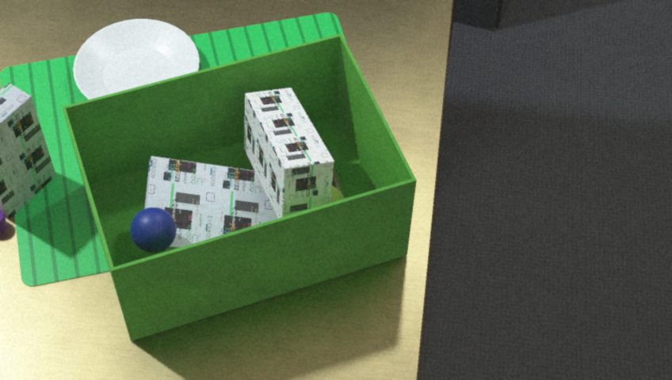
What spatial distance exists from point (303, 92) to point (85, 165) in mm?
315

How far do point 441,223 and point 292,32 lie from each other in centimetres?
84.2

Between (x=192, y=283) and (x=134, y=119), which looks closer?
(x=192, y=283)

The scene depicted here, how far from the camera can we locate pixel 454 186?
8.275 ft

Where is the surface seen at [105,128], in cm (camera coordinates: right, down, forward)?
(-30.5, -8.1, 148.5)

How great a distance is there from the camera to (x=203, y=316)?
144.3 centimetres

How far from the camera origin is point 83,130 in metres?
1.472

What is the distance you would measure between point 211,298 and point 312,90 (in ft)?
1.126

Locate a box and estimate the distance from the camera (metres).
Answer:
(286, 152), 1.387 metres

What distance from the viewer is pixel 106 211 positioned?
60.54 inches

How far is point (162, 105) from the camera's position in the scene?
148.9 cm

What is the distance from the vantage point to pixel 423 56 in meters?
1.720

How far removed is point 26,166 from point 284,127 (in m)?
0.359

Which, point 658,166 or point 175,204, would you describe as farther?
point 658,166

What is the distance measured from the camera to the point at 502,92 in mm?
2686

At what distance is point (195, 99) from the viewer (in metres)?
1.503

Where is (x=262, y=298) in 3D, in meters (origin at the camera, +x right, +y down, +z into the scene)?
(-0.095, 0.140, 1.460)

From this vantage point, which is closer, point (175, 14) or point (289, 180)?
point (289, 180)
